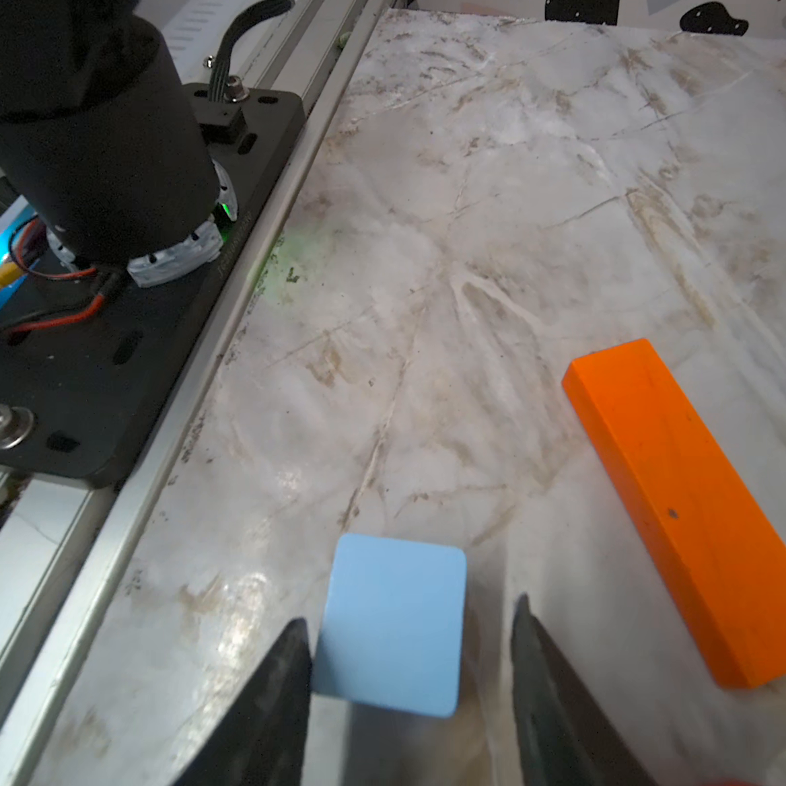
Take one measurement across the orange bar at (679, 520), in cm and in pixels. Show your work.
True size ≈ 3.1 cm
Opposite edges: (644, 541), (744, 483)
Size in the image = √((744 - 644)² + (541 - 483)²) = 116 px
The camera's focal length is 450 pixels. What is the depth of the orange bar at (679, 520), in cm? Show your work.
Depth = focal length × true size / size in the image = 450 × 3.1 / 116 = 12.0 cm
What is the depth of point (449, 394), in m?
0.16
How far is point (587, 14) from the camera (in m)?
0.36
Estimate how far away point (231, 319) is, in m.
0.17
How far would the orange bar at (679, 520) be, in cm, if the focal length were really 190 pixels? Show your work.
Depth = focal length × true size / size in the image = 190 × 3.1 / 116 = 5.1 cm
